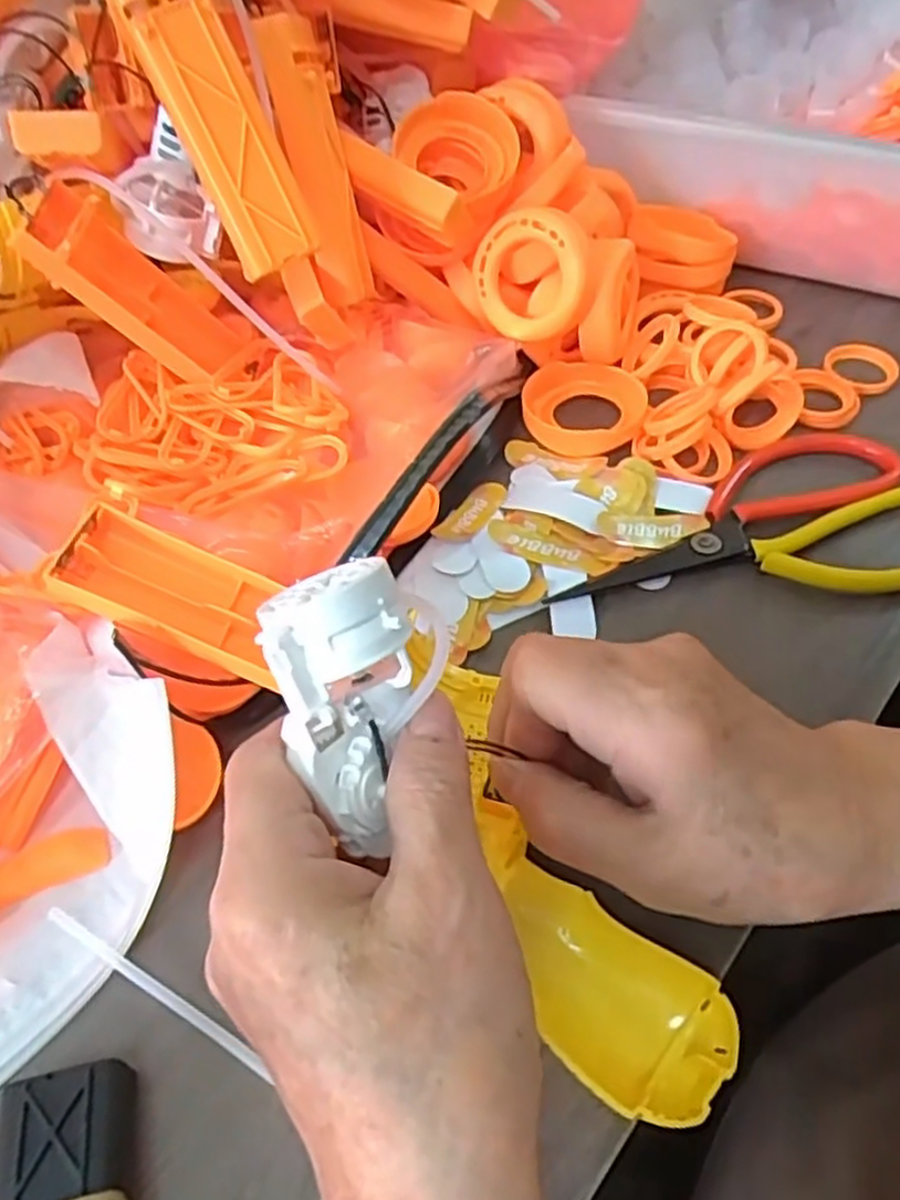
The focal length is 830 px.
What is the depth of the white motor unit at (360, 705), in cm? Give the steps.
Edge pixels: (316, 575), (387, 859)
True span ~ 7.6 cm
Span in pixels = sqrt((387 - 316)**2 + (859 - 575)**2) = 293 px
Depth = focal length * true span / span in pixels = 830 * 7.6 / 293 = 21.5 cm
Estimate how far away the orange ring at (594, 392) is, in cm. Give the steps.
Edge pixels: (521, 406), (648, 406)
True span ~ 6.2 cm
Span in pixels = 648 - 521 = 127 px
Depth = focal length * true span / span in pixels = 830 * 6.2 / 127 = 40.5 cm
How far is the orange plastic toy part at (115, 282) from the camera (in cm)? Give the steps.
Edge pixels: (38, 203), (212, 377)
True span ~ 10.4 cm
Span in pixels = sqrt((212 - 38)**2 + (377 - 203)**2) = 246 px
Depth = focal length * true span / span in pixels = 830 * 10.4 / 246 = 35.1 cm
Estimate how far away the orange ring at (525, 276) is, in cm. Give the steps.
Edge pixels: (534, 206), (534, 344)
True span ~ 6.5 cm
Span in pixels = 344 - 206 = 138 px
Depth = focal length * true span / span in pixels = 830 * 6.5 / 138 = 39.1 cm
